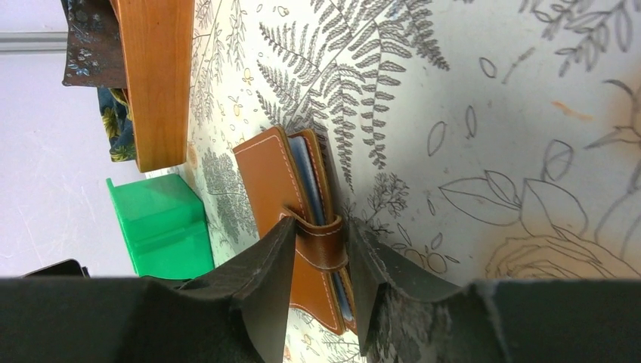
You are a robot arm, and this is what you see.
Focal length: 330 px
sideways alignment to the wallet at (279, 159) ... left: 2 centimetres
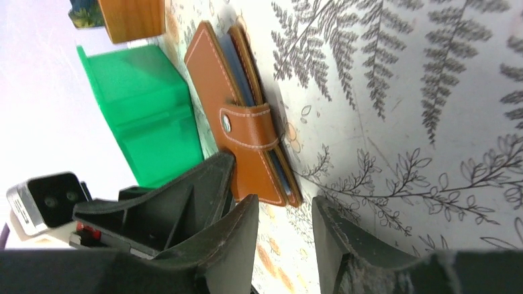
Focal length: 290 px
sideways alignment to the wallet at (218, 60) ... left: 3 centimetres
